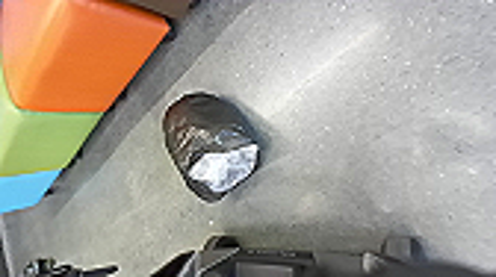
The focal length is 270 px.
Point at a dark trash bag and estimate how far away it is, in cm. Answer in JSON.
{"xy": [202, 134], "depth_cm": 79.1}
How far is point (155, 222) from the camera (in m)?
1.276
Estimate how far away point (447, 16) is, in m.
0.609
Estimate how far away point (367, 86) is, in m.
0.713
